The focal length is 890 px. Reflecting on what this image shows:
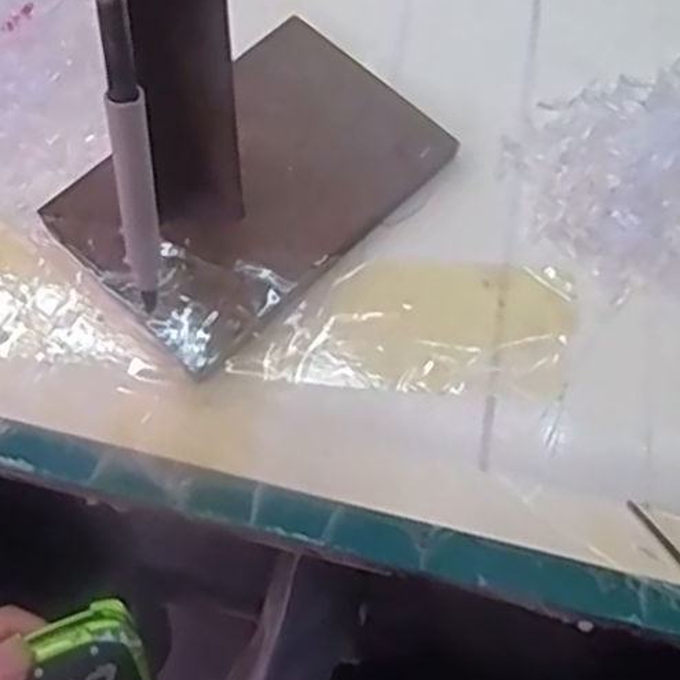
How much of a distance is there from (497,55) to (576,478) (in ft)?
0.62

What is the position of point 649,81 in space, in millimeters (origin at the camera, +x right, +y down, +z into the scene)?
(136, -115, 402)

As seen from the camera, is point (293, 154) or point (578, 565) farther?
point (293, 154)

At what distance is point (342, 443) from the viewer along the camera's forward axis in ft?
1.12

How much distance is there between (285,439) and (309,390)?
2.1cm

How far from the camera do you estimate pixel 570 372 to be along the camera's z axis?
1.163ft

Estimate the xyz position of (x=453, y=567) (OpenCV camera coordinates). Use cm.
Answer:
(3.7, 7.7, 33.0)

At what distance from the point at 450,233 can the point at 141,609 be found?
56.9 cm

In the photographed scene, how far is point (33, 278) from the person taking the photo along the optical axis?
0.36m

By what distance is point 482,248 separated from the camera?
373 millimetres

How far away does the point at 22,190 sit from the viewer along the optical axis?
37.1 cm

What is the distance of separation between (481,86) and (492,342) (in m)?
0.12

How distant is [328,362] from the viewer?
351 millimetres

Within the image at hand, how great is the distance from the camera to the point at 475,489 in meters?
0.34

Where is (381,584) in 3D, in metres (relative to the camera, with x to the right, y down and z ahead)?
(0.031, 0.201, 0.801)

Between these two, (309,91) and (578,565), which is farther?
(309,91)

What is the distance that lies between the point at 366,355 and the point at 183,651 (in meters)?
0.72

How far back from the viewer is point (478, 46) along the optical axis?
0.41 metres

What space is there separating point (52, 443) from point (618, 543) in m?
0.20

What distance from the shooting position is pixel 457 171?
383 mm
